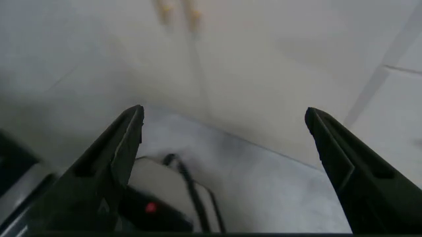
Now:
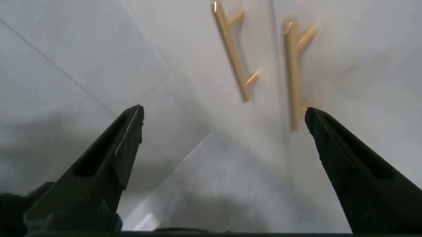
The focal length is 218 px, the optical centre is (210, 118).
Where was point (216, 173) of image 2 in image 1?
[153, 134]
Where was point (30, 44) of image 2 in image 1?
out of view
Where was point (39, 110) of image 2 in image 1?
out of view
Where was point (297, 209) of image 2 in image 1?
[219, 138]
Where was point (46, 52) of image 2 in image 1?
out of view
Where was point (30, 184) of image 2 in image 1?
out of view
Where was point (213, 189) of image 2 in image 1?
[152, 146]
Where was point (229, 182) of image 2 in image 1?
[165, 137]
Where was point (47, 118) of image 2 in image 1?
out of view
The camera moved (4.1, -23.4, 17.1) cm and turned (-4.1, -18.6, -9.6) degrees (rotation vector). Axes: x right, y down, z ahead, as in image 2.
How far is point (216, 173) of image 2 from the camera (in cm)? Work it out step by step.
In image 1: (153, 134)
Lens distortion: small
With the camera's turn undone = (153, 134) rotated by (4.1, 18.6, 9.6) degrees = (224, 114)
Shift in y = 114 - 173 = -59 px
Pixels from centre = 114 - 118 = -4 px
Depth = (focal length · move down - pixels from centre · move ahead) / shift = (218 · (-23.4) - (-4) · 17.1) / (-59) = (-5101.2 - (-68.4)) / (-59) = -5032.8 / (-59) = 85.3 cm
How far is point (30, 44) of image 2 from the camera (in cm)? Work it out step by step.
In image 1: out of view, so can't triangulate
Estimated depth ≈ 44.4 cm
